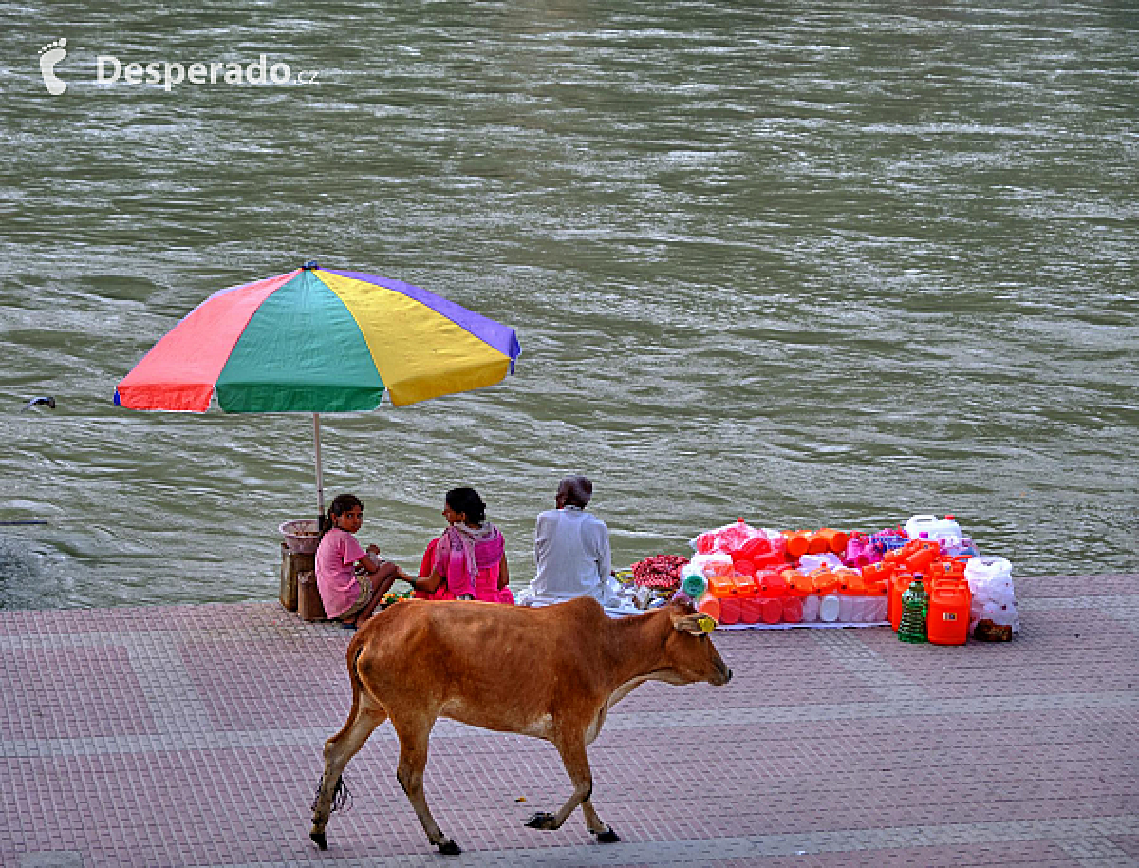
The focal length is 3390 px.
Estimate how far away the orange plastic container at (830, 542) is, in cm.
2060.9
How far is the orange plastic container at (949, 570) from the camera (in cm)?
1926.6
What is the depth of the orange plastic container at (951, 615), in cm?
1882.8
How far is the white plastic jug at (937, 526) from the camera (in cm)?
2110.9
